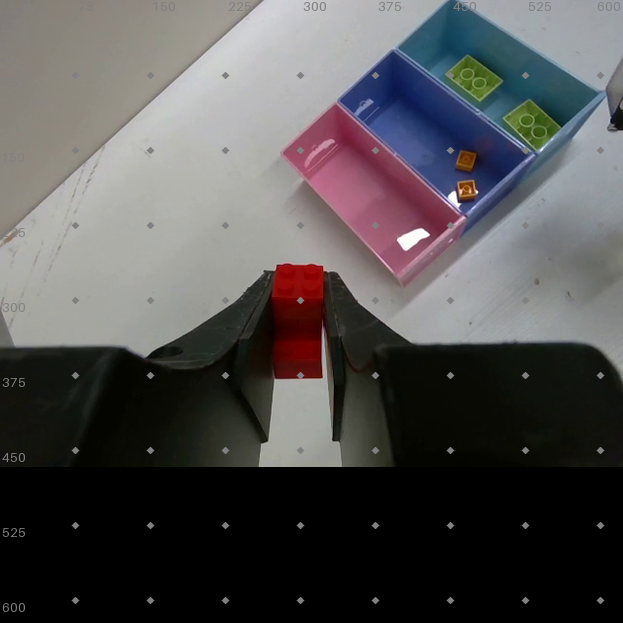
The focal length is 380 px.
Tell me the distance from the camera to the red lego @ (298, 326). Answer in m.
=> 0.123
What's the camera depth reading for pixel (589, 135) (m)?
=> 0.362
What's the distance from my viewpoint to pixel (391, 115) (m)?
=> 0.419
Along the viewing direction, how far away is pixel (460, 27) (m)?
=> 0.377
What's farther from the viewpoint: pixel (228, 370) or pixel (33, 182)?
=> pixel (33, 182)
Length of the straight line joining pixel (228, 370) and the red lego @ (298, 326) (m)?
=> 0.064
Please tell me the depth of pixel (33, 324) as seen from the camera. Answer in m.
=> 0.491
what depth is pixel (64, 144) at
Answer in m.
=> 0.502
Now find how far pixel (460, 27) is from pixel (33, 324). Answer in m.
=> 0.617
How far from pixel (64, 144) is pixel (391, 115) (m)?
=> 0.426
